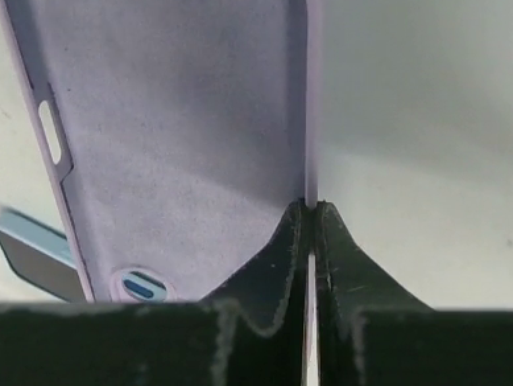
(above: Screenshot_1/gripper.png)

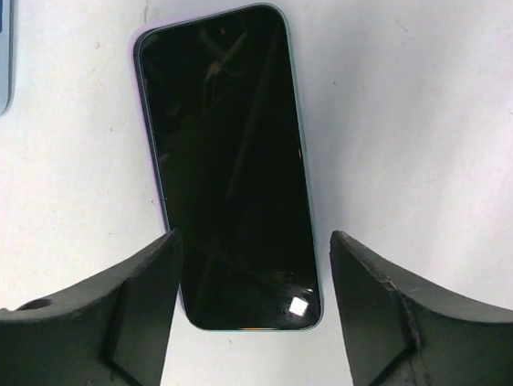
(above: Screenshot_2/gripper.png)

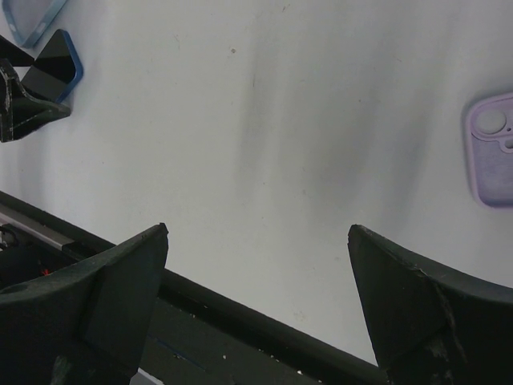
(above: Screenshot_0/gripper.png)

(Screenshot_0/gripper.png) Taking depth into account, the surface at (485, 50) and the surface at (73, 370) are 269 millimeters apart.
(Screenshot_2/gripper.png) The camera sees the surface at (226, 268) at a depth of 185 millimeters.
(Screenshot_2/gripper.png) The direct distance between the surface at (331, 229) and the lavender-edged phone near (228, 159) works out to 62 millimeters.
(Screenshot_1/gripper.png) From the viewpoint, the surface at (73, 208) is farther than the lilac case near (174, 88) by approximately 47 millimeters.
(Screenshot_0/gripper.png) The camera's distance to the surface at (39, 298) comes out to 66 millimeters.
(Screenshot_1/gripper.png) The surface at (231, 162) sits 160 millimeters from the camera.
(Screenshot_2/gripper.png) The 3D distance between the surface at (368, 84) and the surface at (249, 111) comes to 57 millimeters.
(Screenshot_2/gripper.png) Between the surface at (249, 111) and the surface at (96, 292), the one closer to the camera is the surface at (96, 292).
